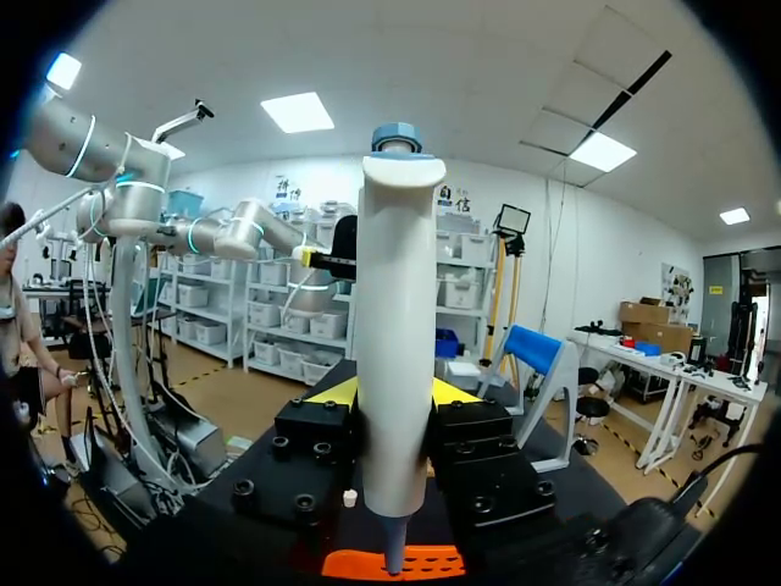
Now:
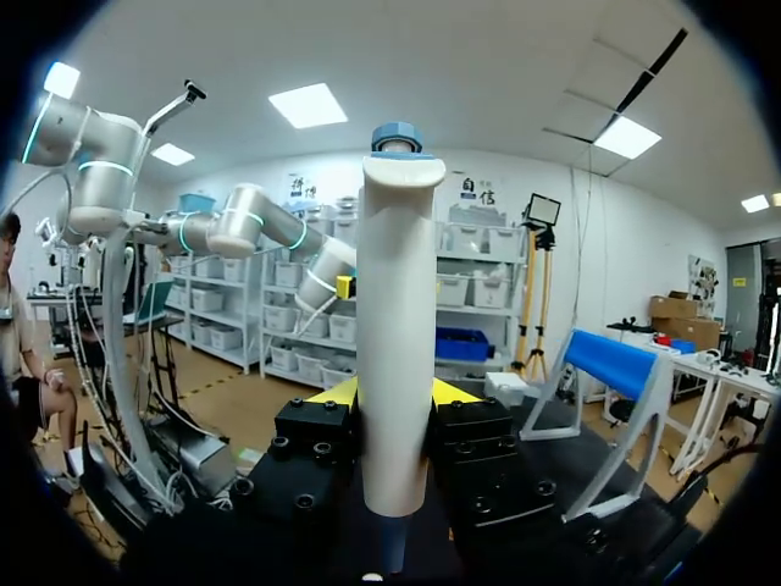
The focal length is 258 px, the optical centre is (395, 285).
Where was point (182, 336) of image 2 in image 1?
[167, 330]
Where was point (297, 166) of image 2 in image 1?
[283, 168]
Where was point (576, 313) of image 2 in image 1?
[545, 315]
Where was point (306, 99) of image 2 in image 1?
[297, 106]
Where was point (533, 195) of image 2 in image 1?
[504, 206]
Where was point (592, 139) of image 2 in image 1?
[567, 153]
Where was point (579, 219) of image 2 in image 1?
[551, 227]
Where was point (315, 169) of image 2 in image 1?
[300, 172]
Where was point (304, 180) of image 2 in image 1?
[289, 182]
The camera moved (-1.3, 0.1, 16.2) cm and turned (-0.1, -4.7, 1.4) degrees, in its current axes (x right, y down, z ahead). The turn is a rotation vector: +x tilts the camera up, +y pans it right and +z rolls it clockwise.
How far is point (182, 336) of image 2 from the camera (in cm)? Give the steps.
In image 1: (167, 330)
Lens distortion: too large to triangulate
Depth by eye: about 261.4 cm
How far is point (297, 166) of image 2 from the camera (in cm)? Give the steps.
In image 1: (283, 168)
Lens distortion: too large to triangulate
Depth by eye: about 283.5 cm
